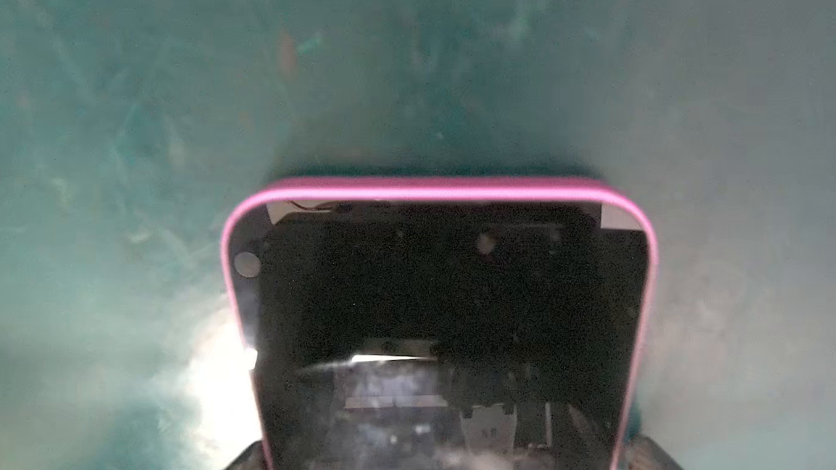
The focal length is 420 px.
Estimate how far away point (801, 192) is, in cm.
7.5
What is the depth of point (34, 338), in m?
0.086
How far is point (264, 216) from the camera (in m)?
0.070
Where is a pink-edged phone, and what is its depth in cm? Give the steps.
Position in the image: (441, 307)
Opposite edges: (255, 393), (630, 393)
Size in pixels = 630 - 255 = 375 px
Real size ≈ 7.3 cm
Distance from the camera = focal length * real size / size in pixels = 420 * 7.3 / 375 = 8.2 cm
